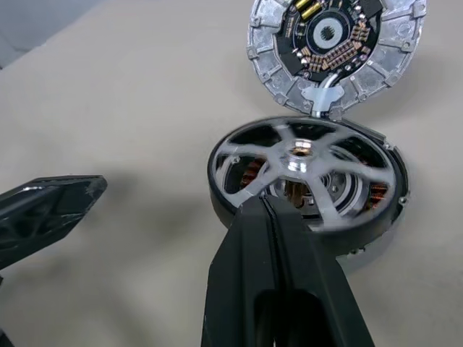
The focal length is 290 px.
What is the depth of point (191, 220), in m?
0.183
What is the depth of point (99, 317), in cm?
16.0
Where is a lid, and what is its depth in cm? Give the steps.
Pixel: (323, 54)
Endpoints: (250, 59), (410, 59)
Size in the image = 410 - 250 = 160 px
True size ≈ 8.5 cm
Distance = focal length × true size / size in the image = 290 × 8.5 / 160 = 15.4 cm
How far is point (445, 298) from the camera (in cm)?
12.3
